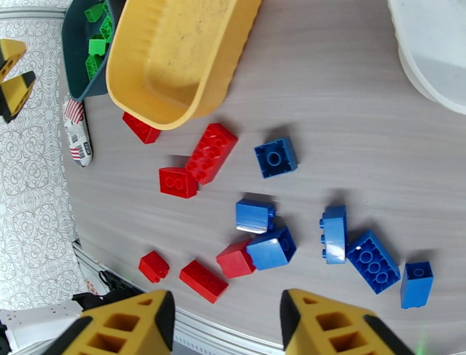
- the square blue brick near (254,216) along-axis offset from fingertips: 15.4 cm
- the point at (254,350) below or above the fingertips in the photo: Below
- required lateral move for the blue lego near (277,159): Right
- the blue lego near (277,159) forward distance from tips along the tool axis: 15.7 cm
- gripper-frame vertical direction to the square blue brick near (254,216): Down
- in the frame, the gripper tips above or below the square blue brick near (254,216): Below
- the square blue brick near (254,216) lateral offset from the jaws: Right 2.3 cm
